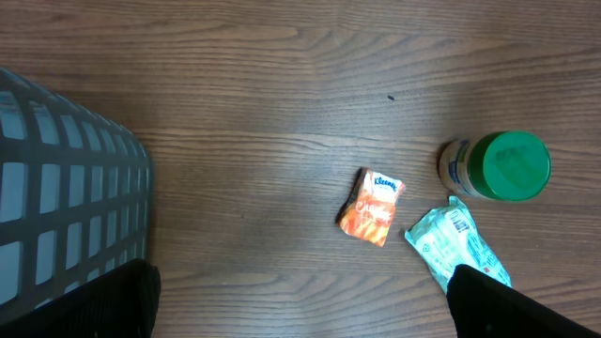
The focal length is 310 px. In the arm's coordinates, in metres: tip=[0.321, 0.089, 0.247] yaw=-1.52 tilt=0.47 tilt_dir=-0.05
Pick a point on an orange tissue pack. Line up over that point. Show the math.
Orange tissue pack: pixel (368, 212)
Going straight down, the gripper lands at: (289, 201)
Gap right in the image: about 0.084 m
Gap up in the image: about -0.008 m
Image right, in the arm's axes = (cos(yaw), sin(yaw)) = (cos(-1.52), sin(-1.52)) = (0.051, -0.999)
Image up, in the arm's axes = (-sin(yaw), cos(yaw)) = (0.999, 0.051)
Move = gap right * image right + gap up * image up = 0.084 * (0.051, -0.999) + (-0.008) * (0.999, 0.051) = (-0.004, -0.084) m
New position = tip + move = (0.321, 0.089) + (-0.004, -0.084) = (0.317, 0.005) m
Length of the move = sqrt((-0.004)^2 + (-0.084)^2) = 0.084 m
Lined up before moving (within 0.02 m)? 0.084 >= 0.02, so no
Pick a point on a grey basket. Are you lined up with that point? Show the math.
Grey basket: pixel (76, 168)
Going straight down, the gripper lands at: (289, 201)
Gap right in the image: about -0.137 m
Gap up in the image: about 0.035 m
Image right, in the arm's axes = (cos(yaw), sin(yaw)) = (cos(-1.52), sin(-1.52)) = (0.051, -0.999)
Image up, in the arm's axes = (-sin(yaw), cos(yaw)) = (0.999, 0.051)
Move = gap right * image right + gap up * image up = -0.137 * (0.051, -0.999) + 0.035 * (0.999, 0.051) = (0.028, 0.139) m
New position = tip + move = (0.321, 0.089) + (0.028, 0.139) = (0.349, 0.228) m
Length of the move = sqrt(0.028^2 + 0.139^2) = 0.142 m
Lined up (within 0.02 m)? 0.142 >= 0.02, so no
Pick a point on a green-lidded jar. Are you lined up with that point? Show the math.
Green-lidded jar: pixel (495, 165)
Going straight down, the gripper lands at: (289, 201)
Gap right in the image: about 0.186 m
Gap up in the image: about 0.042 m
Image right, in the arm's axes = (cos(yaw), sin(yaw)) = (cos(-1.52), sin(-1.52)) = (0.051, -0.999)
Image up, in the arm's axes = (-sin(yaw), cos(yaw)) = (0.999, 0.051)
Move = gap right * image right + gap up * image up = 0.186 * (0.051, -0.999) + 0.042 * (0.999, 0.051) = (0.051, -0.184) m
New position = tip + move = (0.321, 0.089) + (0.051, -0.184) = (0.372, -0.095) m
Length of the move = sqrt(0.051^2 + (-0.184)^2) = 0.191 m
Lined up (within 0.02 m)? 0.191 >= 0.02, so no
